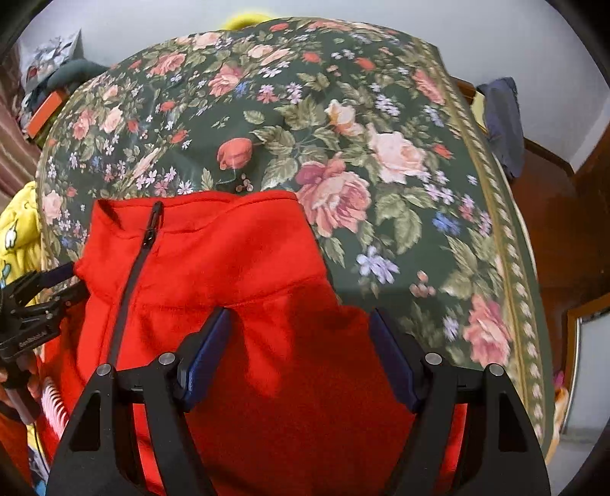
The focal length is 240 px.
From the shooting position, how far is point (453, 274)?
0.464ft

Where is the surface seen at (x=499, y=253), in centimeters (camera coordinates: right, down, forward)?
(17.2, 0.1, 14.5)

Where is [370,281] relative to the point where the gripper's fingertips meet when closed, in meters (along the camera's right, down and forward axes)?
(0.044, -0.018, 0.014)

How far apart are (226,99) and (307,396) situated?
0.225 meters

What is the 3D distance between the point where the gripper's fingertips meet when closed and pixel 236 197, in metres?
0.079

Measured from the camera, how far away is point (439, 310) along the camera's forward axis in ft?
0.435

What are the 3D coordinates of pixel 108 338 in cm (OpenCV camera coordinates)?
(-11.2, 5.1, 9.8)

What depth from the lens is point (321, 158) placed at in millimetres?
161

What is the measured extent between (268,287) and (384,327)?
57mm

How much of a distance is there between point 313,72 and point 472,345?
9.83 inches

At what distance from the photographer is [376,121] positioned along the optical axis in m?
0.177

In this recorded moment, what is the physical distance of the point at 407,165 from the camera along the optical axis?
0.170m

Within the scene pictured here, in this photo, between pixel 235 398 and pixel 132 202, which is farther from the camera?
pixel 132 202

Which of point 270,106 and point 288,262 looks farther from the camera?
point 270,106

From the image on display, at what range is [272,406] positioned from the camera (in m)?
0.090

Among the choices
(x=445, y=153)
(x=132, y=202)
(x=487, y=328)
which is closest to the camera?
(x=487, y=328)

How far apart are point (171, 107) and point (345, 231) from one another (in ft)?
0.891

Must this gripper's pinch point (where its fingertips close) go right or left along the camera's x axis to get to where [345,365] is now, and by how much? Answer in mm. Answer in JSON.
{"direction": "right", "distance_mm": 22}

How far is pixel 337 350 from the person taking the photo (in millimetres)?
106

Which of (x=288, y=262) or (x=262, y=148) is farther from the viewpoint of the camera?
(x=262, y=148)

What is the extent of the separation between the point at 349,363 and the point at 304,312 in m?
0.034

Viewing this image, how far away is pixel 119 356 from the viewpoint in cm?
9.2

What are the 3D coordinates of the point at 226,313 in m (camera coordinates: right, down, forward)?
(-0.033, 0.028, 0.102)

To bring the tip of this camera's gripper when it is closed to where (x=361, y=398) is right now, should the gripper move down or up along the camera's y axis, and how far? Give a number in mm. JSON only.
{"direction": "down", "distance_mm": 34}

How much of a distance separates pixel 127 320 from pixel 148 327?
0.018 m

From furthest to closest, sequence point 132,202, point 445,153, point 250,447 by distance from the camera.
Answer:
point 445,153
point 132,202
point 250,447

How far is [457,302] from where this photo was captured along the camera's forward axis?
0.438 ft
